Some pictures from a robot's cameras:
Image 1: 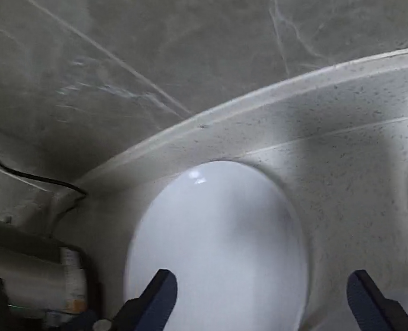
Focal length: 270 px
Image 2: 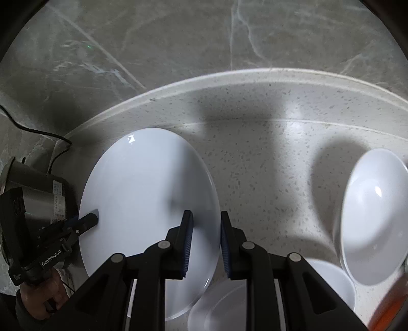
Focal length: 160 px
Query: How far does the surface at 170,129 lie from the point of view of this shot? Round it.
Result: around 8 in
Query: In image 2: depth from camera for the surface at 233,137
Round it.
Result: around 6 in
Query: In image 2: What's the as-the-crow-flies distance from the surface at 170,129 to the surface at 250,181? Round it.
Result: around 5 in
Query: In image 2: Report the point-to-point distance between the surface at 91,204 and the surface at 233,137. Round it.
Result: around 9 in
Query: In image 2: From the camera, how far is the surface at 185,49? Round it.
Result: around 4 in
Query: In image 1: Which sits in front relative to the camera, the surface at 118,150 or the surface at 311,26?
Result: the surface at 311,26
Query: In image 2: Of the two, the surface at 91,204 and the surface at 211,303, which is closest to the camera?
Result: the surface at 211,303
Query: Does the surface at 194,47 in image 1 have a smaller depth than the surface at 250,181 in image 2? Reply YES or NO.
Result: NO
